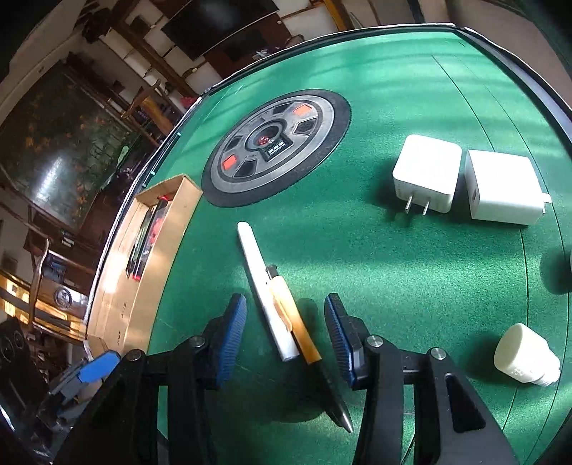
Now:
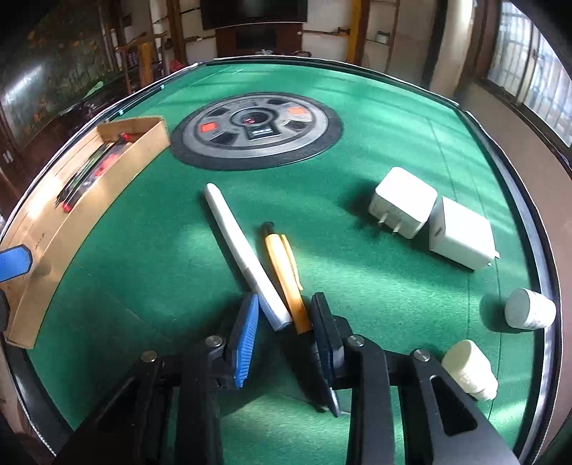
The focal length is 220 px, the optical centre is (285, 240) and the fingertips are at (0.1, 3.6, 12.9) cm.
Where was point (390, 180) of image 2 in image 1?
[406, 154]
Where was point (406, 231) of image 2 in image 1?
[440, 206]
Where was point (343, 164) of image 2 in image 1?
[359, 151]
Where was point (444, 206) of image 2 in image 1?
[473, 163]
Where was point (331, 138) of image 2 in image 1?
[342, 126]
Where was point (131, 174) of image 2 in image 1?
[179, 233]
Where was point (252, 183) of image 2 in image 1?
[280, 207]
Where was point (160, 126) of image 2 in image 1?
[186, 182]
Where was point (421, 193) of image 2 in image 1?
[443, 156]
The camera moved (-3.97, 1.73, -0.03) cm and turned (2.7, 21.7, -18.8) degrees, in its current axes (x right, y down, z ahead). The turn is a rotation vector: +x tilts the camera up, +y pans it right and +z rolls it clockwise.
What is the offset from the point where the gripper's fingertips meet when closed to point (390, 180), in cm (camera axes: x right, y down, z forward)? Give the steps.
Match in image 1: (406, 154)
Lens distortion: too large to triangulate
Depth: about 15.7 cm
Right of the camera: about 8.5 cm
Down from the camera: about -4.9 cm
Offset = (right, down, depth) - fingertips = (8.5, -4.9, 15.7) - (0.1, 3.6, 12.9) = (8.4, -8.5, 2.8) cm
Between the fingers? no
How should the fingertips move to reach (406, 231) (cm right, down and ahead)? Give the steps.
Match in image 1: (440, 206)
Lens distortion: too large to triangulate
Depth: about 15.0 cm
Right of the camera: about 9.3 cm
Down from the camera: about -0.7 cm
Offset = (right, down, depth) - fingertips = (9.3, -0.7, 15.0) - (0.1, 3.6, 12.9) = (9.2, -4.3, 2.1) cm
Between the fingers? no
